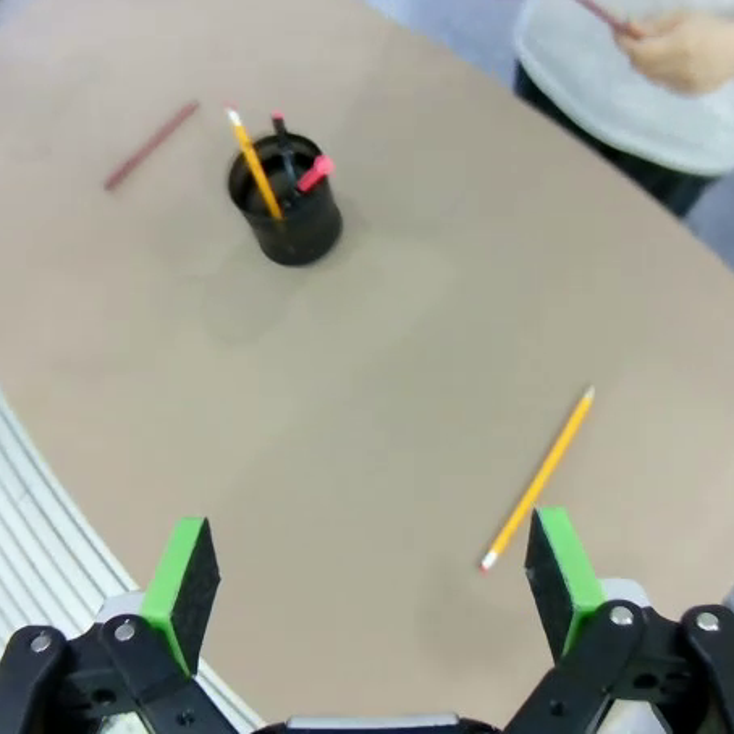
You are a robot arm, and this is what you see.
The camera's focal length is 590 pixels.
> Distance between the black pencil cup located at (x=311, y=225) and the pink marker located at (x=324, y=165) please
60 mm.
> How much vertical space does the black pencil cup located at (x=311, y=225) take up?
92 mm.
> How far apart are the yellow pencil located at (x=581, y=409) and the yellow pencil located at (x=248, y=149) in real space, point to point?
351 mm.
